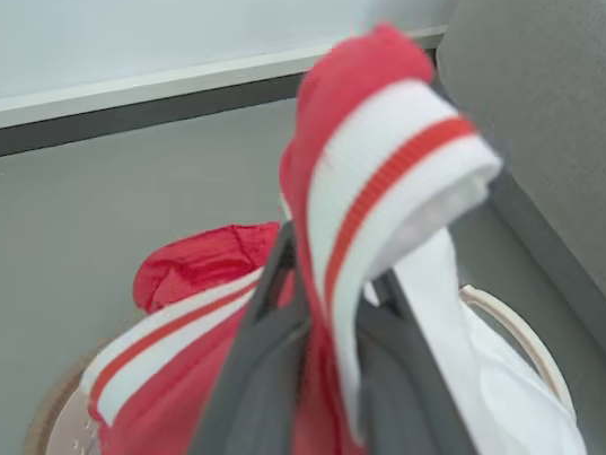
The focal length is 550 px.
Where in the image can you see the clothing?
(381, 156)

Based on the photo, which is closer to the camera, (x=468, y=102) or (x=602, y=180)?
(x=602, y=180)

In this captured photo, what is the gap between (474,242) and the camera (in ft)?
1.974

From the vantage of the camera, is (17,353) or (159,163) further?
(159,163)

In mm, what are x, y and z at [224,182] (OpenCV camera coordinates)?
(-85, -49, 596)

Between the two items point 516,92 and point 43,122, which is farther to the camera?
point 43,122

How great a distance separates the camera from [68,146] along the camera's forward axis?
58.7cm

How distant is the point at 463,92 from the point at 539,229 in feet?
0.511

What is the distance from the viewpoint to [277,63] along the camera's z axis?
61.5cm

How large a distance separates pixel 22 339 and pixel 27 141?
21.0 centimetres

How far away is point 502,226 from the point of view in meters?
0.619

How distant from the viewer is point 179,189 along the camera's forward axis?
0.581 metres

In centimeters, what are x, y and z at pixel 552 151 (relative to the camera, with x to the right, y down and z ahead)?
(21.4, -6.5, 46.6)

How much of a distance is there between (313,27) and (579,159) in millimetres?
321

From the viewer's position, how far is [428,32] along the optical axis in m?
0.692

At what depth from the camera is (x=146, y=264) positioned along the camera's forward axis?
36.2cm

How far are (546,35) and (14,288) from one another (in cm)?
50.6

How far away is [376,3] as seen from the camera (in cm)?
62.1
